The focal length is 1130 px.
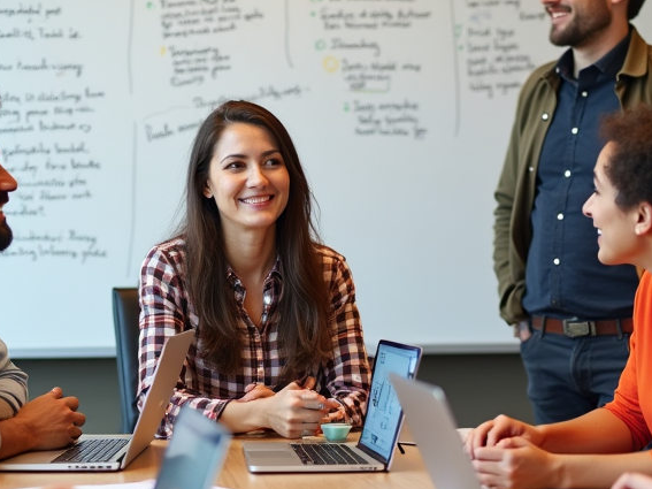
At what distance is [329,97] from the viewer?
12.4 ft

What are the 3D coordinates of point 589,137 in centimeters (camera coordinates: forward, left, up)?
(309, -72, 29)

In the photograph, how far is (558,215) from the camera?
10.1 feet

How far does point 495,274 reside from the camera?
371 cm

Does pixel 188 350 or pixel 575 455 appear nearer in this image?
pixel 575 455

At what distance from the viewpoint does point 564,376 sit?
3075mm

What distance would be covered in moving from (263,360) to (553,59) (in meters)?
1.83

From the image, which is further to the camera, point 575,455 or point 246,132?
point 246,132

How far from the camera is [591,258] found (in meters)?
3.01

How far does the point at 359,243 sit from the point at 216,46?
2.65ft

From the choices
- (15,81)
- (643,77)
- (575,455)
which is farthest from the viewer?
(15,81)

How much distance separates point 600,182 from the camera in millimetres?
2081

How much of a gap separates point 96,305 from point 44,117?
64 cm

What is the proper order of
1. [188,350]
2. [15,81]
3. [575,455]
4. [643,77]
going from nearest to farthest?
[575,455], [188,350], [643,77], [15,81]

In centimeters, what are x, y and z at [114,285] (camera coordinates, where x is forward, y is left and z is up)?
(371, 69, -14)

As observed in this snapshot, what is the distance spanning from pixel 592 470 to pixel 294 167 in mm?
1215

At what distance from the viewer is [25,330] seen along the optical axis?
3.67 meters

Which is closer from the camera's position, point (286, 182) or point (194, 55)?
point (286, 182)

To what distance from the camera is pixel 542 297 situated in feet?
10.2

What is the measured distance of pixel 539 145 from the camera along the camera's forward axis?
126 inches

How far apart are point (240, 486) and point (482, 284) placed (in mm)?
2118

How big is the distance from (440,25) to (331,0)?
38 centimetres

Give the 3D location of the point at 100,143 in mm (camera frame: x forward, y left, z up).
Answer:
(3721, 742, 333)
